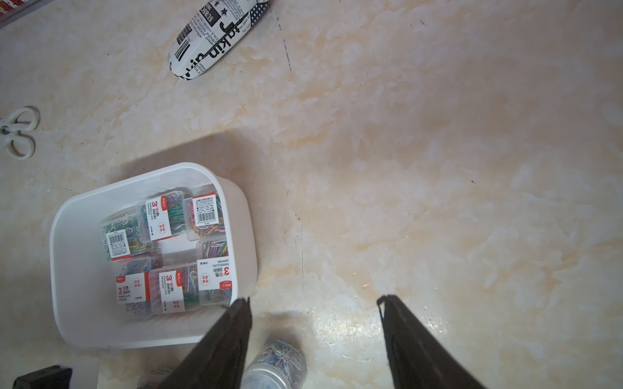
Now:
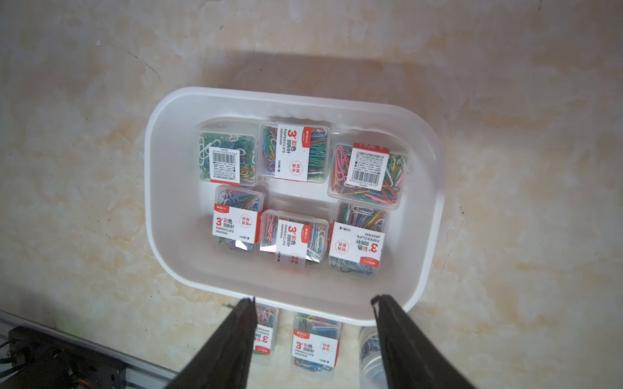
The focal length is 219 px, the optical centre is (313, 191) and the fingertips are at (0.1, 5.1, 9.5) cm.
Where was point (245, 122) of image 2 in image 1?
[134, 207]
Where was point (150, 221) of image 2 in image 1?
[56, 305]
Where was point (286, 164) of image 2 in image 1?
[156, 227]
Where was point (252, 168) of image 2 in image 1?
[139, 240]
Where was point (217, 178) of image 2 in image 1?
[115, 256]
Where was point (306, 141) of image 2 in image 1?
[164, 206]
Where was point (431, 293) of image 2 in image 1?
[302, 298]
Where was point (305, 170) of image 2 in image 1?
[168, 227]
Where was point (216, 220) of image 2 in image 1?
[118, 290]
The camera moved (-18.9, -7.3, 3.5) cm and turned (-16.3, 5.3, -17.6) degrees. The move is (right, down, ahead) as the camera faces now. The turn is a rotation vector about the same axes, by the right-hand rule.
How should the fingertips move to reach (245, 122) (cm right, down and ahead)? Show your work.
Same point in image 1: (134, 207)
Lens distortion: small
With the camera's turn undone = (134, 207) rotated by (16.3, -5.3, 17.6) degrees = (99, 76)
Parallax in x = 99 - 245 = -146 px
Pixels from centre = 99 - 313 = -214 px
Depth = (focal length · move right - pixels from centre · move ahead) / parallax = (219 · (-18.9) - (-214) · 3.5) / (-146) = (-4139.1 - (-749)) / (-146) = -3390.1 / (-146) = 23.2 cm
Right of the camera ≈ -7.3 cm
Down from the camera ≈ -6.9 cm
Offset = (right, down, depth) - fingertips = (-7.3, -6.9, 23.2) - (0.1, 5.1, 9.5) = (-7.4, -12.0, 13.7) cm
If I closed now, would that point be between the fingertips? no
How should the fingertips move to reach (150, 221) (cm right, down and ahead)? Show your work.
Same point in image 1: (56, 305)
Lens distortion: small
With the camera's turn undone = (56, 305) rotated by (16.3, -5.3, 17.6) degrees = (4, 156)
Parallax in x = 4 - 150 = -146 px
Pixels from centre = 4 - 313 = -309 px
Depth = (focal length · move right - pixels from centre · move ahead) / parallax = (219 · (-18.9) - (-309) · 3.5) / (-146) = (-4139.1 - (-1081.5)) / (-146) = -3057.6 / (-146) = 20.9 cm
Right of the camera ≈ -15.6 cm
Down from the camera ≈ 2.7 cm
Offset = (right, down, depth) - fingertips = (-15.6, 2.7, 20.9) - (0.1, 5.1, 9.5) = (-15.7, -2.4, 11.4) cm
If I closed now, would that point be between the fingertips? no
